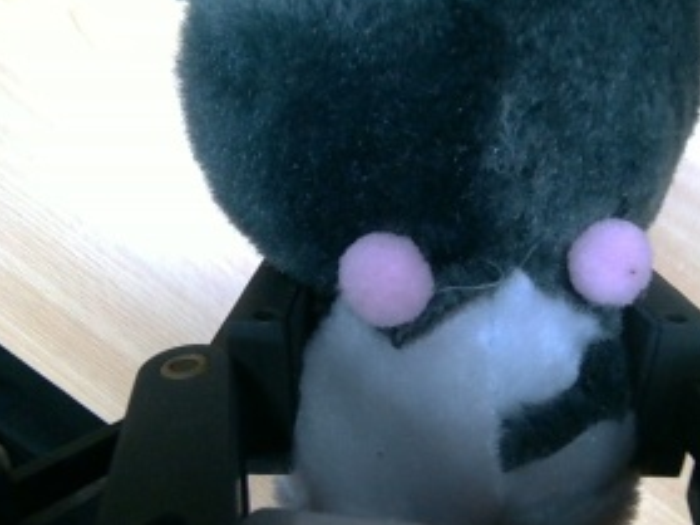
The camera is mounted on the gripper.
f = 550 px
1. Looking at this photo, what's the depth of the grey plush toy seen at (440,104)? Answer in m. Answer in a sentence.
Along the camera's viewing axis, the grey plush toy seen at (440,104) is 0.058 m out.
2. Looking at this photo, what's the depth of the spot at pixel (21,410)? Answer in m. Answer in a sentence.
Along the camera's viewing axis, the spot at pixel (21,410) is 0.289 m out.
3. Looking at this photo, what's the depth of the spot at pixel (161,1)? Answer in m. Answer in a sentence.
Along the camera's viewing axis, the spot at pixel (161,1) is 0.212 m out.
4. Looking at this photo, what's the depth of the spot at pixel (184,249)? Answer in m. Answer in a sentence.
Along the camera's viewing axis, the spot at pixel (184,249) is 0.227 m out.
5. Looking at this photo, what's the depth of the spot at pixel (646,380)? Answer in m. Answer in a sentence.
Along the camera's viewing axis, the spot at pixel (646,380) is 0.072 m out.
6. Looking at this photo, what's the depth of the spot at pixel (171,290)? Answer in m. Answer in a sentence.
Along the camera's viewing axis, the spot at pixel (171,290) is 0.231 m out.
